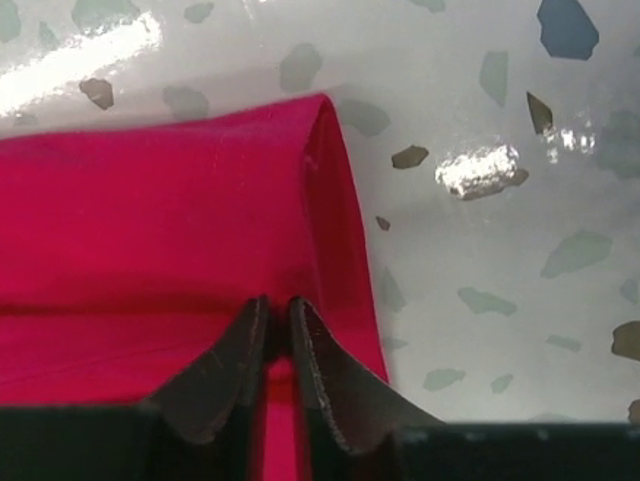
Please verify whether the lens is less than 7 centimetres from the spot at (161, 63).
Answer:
No.
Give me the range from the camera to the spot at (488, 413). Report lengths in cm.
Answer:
19.7 centimetres.
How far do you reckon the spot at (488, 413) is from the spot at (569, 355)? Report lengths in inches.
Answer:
1.3 inches.
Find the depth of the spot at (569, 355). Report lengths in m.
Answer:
0.186 metres.
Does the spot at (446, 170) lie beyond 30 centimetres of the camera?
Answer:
No.
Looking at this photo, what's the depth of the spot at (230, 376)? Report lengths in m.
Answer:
0.095 metres.
